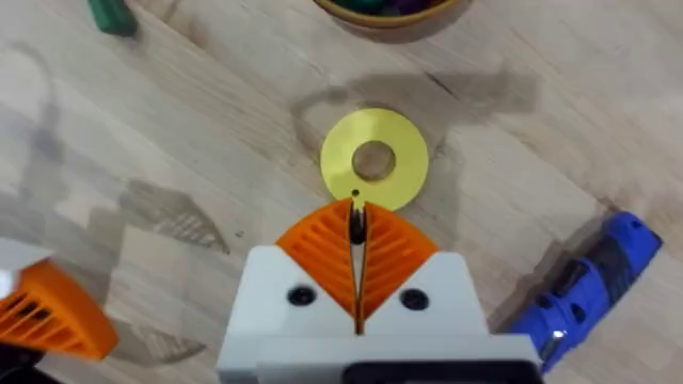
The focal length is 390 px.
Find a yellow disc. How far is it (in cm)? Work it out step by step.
Location: (376, 124)
Edge pixels: (321, 150), (427, 164)
Size in pixels = sqrt((427 - 321)**2 + (164 - 150)**2) = 107 px
Real size ~ 8.6 cm
Distance = focal length * real size / size in pixels = 390 * 8.6 / 107 = 31.3 cm
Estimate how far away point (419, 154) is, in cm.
31.2
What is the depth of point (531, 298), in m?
0.358
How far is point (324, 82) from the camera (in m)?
0.315
